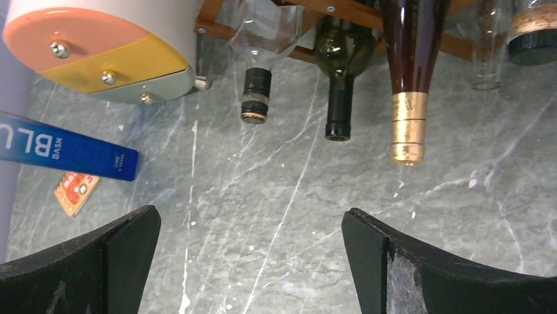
Aligning the TCP with the dark green bottle requires a shift to the right.
Relative to the end effector, the black cap at 539,47 falls on the right.
Depth-wise, along the approach, the black cap at 539,47 lies in front of the fingers by 4 in.
In the pointing direction, the distance still to close between the jaws and the dark green bottle is 10 in.
